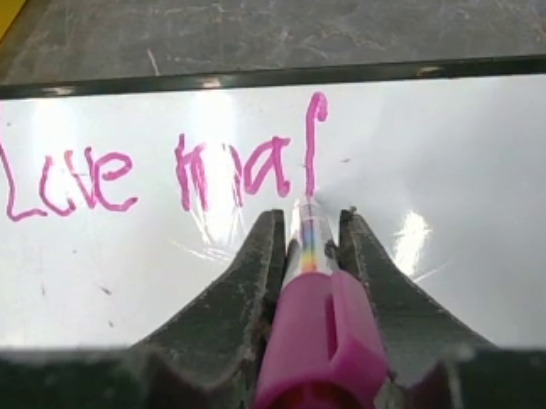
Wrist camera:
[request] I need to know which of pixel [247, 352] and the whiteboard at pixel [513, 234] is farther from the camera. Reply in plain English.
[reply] Comparing pixel [247, 352] with the whiteboard at pixel [513, 234], the object at greater depth is the whiteboard at pixel [513, 234].
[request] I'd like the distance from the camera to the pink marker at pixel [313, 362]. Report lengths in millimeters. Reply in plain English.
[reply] Measured from the camera, the pink marker at pixel [313, 362] is 76 mm away.
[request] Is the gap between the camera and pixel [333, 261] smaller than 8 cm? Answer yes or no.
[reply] no
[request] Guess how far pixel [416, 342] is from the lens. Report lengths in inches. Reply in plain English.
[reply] The depth of pixel [416, 342] is 3.1 in.
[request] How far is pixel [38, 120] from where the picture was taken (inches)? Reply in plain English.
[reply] The depth of pixel [38, 120] is 10.2 in.
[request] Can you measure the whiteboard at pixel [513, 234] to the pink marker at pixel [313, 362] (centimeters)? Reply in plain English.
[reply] A straight line from the whiteboard at pixel [513, 234] to the pink marker at pixel [313, 362] would be 14.1 cm long.
